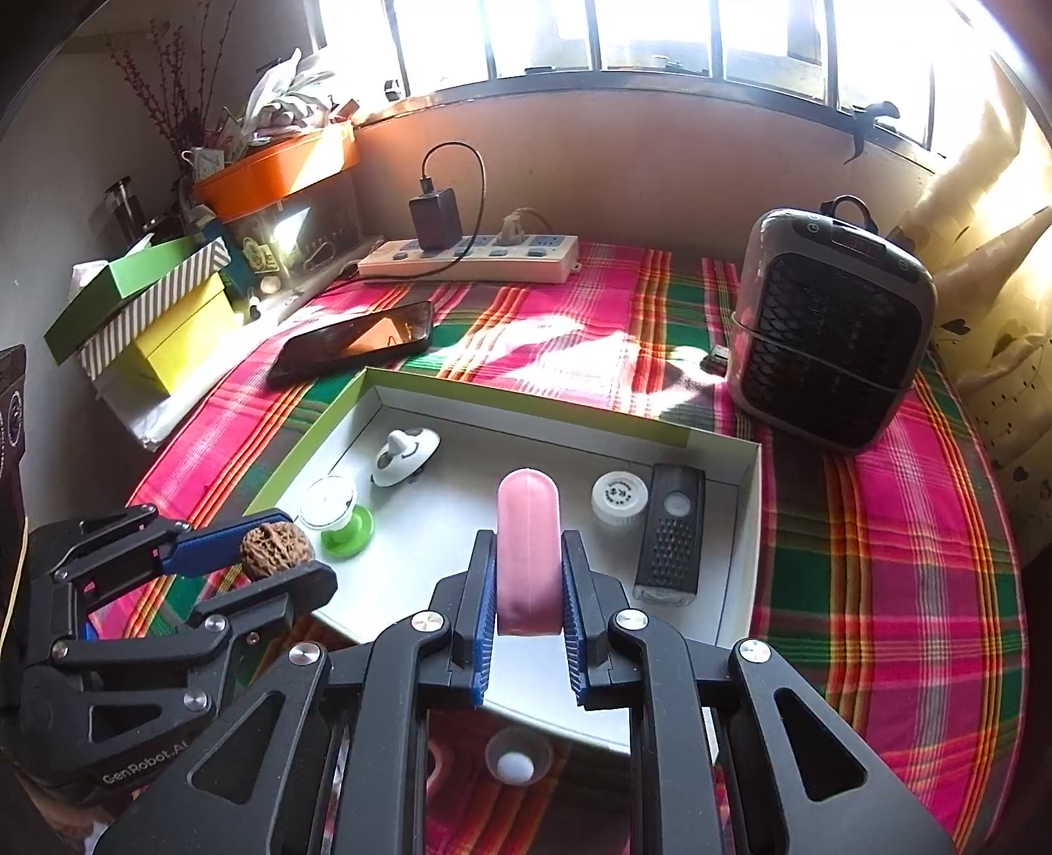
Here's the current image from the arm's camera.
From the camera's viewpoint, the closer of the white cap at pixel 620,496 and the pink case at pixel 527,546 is the pink case.
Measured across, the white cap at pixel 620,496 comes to 0.027 m.
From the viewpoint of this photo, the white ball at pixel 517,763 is 0.105 m away.
